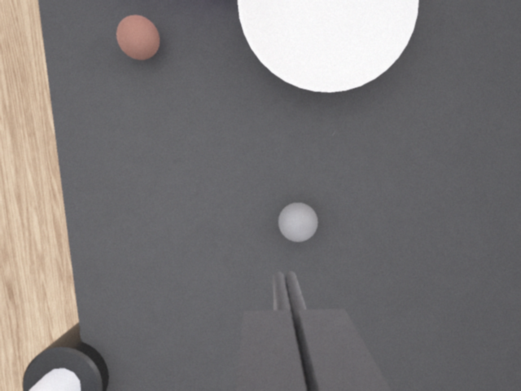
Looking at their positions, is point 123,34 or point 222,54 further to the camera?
point 222,54

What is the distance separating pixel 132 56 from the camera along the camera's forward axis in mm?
349

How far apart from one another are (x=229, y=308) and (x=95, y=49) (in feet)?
1.093

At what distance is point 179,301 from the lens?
388 mm

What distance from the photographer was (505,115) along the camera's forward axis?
38.0 centimetres

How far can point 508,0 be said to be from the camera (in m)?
0.374

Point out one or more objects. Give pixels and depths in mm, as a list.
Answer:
- bowl (328,38): 370 mm
- ball (298,222): 342 mm

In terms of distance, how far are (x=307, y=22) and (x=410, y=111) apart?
15.4 centimetres

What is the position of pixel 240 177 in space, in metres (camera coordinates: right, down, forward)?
(-0.023, -0.020, 0.381)

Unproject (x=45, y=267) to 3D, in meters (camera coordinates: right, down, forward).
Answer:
(-0.695, 0.230, 1.067)

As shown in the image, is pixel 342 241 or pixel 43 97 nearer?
pixel 342 241

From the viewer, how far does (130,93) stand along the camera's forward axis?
375 millimetres

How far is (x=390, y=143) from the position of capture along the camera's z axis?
381 mm

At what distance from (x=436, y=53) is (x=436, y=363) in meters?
0.363

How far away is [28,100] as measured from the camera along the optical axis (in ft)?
3.409

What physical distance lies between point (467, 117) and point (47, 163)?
113.4cm

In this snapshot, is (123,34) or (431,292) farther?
(431,292)

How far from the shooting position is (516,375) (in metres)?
0.396
